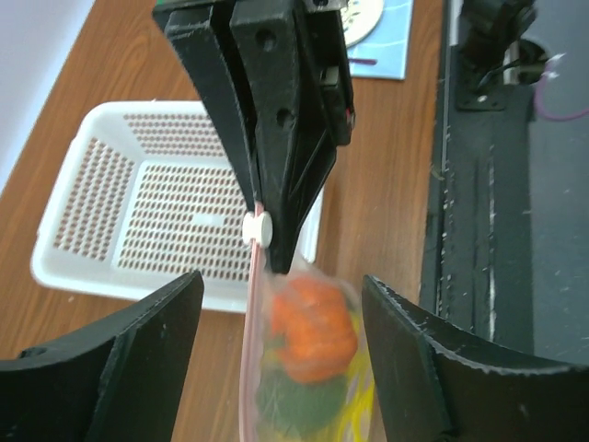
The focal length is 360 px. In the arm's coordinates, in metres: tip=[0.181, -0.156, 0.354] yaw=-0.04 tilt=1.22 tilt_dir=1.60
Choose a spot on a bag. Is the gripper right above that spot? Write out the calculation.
Bag: at (285, 356)
Where the gripper would land: (336, 336)
Offset right in the image ≈ -0.008 m
Offset up in the image ≈ -0.027 m
Image right, in the arm's axes = (cos(yaw), sin(yaw)) = (cos(-0.04), sin(-0.04)) = (0.999, -0.040)
Image up, in the arm's axes = (-sin(yaw), cos(yaw)) = (0.040, 0.999)
Move = offset right × image right + offset up × image up = -0.008 × (0.999, -0.040) + (-0.027) × (0.040, 0.999) = (-0.009, -0.027) m
Goal = tip + move = (0.181, -0.156) + (-0.009, -0.027) = (0.172, -0.183) m
Distance to move = √((-0.009)² + (-0.027)²) = 0.028 m
Lined up (within 0.02 m)? 0.028 ≥ 0.02, so no
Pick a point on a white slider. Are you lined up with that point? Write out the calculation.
White slider: at (256, 227)
Where the gripper would land: (336, 336)
Offset right in the image ≈ -0.012 m
Offset up in the image ≈ 0.027 m
Image right, in the arm's axes = (cos(yaw), sin(yaw)) = (cos(-0.04), sin(-0.04)) = (0.999, -0.040)
Image up, in the arm's axes = (-sin(yaw), cos(yaw)) = (0.040, 0.999)
Move = offset right × image right + offset up × image up = -0.012 × (0.999, -0.040) + 0.027 × (0.040, 0.999) = (-0.011, 0.027) m
Goal = tip + move = (0.181, -0.156) + (-0.011, 0.027) = (0.170, -0.129) m
Distance to move = √((-0.011)² + 0.027²) = 0.029 m
Lined up (within 0.02 m)? 0.029 ≥ 0.02, so no
